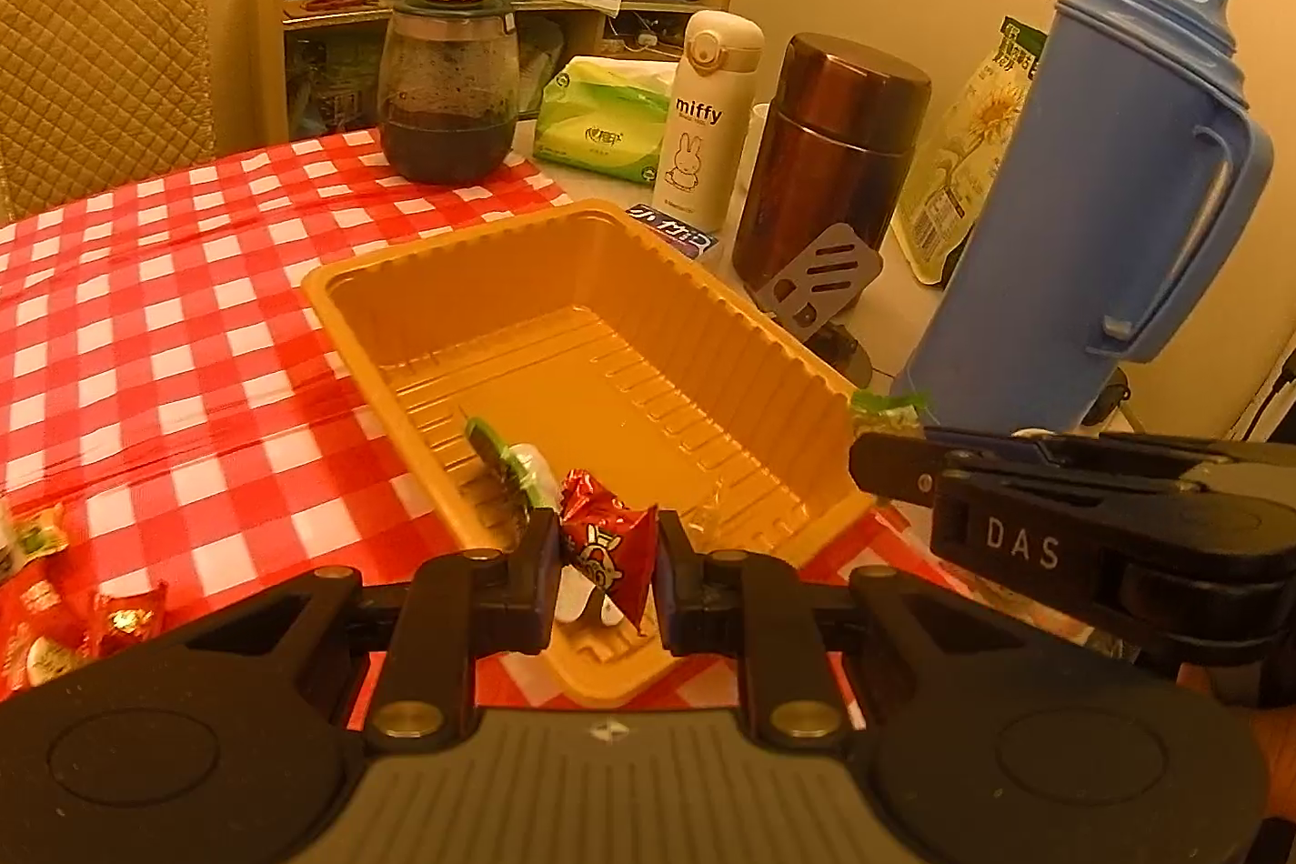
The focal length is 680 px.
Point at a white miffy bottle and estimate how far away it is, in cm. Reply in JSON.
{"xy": [714, 85], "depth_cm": 49.2}
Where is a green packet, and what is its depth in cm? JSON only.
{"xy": [603, 115], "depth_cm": 61.7}
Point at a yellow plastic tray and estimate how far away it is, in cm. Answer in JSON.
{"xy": [567, 328], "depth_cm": 44.5}
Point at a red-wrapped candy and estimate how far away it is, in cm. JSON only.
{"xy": [607, 537], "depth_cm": 14.2}
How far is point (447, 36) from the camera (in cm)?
49.8
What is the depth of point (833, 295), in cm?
41.3
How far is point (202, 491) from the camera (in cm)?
30.1
